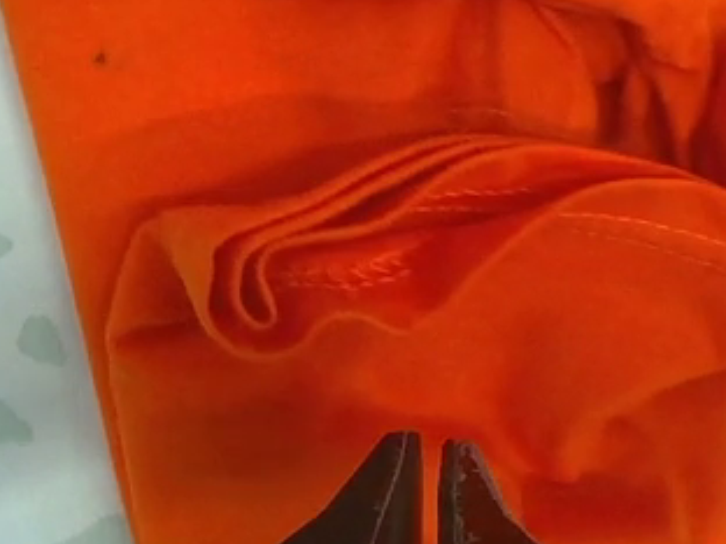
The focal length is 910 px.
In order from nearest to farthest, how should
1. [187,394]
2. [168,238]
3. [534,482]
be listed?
1. [168,238]
2. [187,394]
3. [534,482]

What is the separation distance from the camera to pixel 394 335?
0.174m

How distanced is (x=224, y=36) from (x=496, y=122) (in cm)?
5.1

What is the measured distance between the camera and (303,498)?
0.583 feet

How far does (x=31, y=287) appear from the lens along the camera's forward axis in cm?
16.2

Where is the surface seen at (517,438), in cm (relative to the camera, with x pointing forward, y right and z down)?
(19.2, 3.3, 3.6)

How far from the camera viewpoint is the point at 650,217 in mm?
169

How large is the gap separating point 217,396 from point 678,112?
0.104 m

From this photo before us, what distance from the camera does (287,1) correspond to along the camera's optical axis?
0.158m

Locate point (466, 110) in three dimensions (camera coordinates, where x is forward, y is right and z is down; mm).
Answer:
(169, 20, -30)

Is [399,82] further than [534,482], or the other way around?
[534,482]

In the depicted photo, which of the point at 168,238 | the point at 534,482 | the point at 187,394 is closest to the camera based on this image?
the point at 168,238

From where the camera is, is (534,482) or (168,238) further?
(534,482)

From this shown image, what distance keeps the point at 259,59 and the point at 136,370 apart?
5.7 centimetres

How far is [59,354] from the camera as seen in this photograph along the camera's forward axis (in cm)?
16.7

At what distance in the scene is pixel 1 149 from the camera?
0.155 meters

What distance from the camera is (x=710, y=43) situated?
0.569ft

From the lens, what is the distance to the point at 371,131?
6.55 inches

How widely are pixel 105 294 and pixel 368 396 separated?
0.172ft

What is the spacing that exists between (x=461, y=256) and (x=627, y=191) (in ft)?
0.111

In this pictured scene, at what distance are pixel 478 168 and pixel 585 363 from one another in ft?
0.169

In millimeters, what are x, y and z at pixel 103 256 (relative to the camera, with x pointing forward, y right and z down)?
(160, -43, -2)
